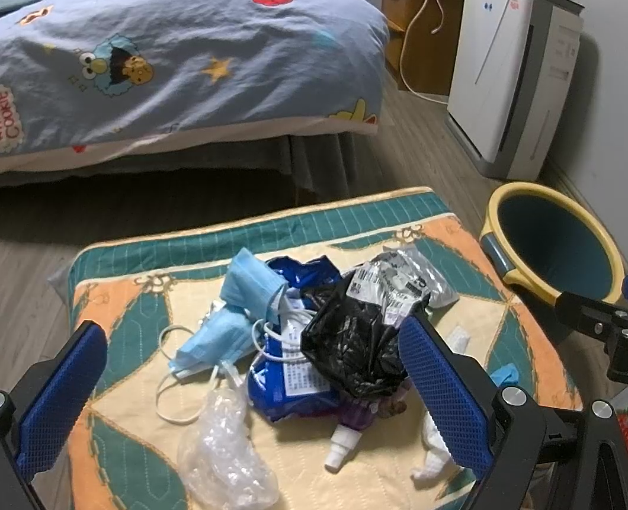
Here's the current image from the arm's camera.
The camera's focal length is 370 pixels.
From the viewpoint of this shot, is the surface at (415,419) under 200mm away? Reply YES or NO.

NO

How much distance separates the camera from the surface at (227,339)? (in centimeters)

It's about 32.0cm away.

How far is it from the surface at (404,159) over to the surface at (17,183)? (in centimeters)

It's about 110.0cm.

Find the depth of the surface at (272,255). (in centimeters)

I'd estimate 44.3cm.

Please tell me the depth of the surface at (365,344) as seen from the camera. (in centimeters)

About 28.3cm.

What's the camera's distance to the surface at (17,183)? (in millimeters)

Roughly 690mm.

